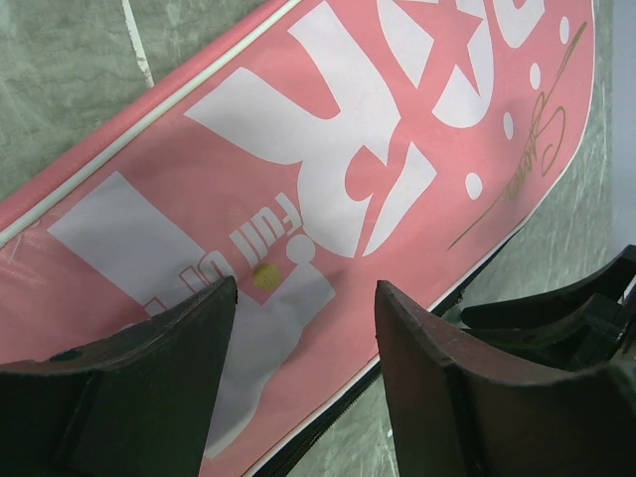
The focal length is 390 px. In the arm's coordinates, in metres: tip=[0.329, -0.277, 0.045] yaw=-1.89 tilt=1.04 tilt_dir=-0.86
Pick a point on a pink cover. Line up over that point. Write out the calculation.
Pink cover: pixel (379, 139)
Going straight down, the gripper lands at: (280, 282)
Offset right in the picture ≈ 0.049 m
Offset up in the picture ≈ 0.064 m
Picture right, in the arm's axes = (cos(yaw), sin(yaw)) = (cos(-1.89), sin(-1.89)) = (-0.314, -0.949)
Picture up, in the arm's axes = (-sin(yaw), cos(yaw)) = (0.949, -0.314)
Move = offset right × picture right + offset up × picture up = 0.049 × (-0.314, -0.949) + 0.064 × (0.949, -0.314) = (0.045, -0.067) m
Target = tip + move = (0.329, -0.277) + (0.045, -0.067) = (0.374, -0.344) m
Length of the move = √(0.045² + (-0.067)²) = 0.081 m
Already lined up (within 0.02 m)? 0.081 ≥ 0.02, so no
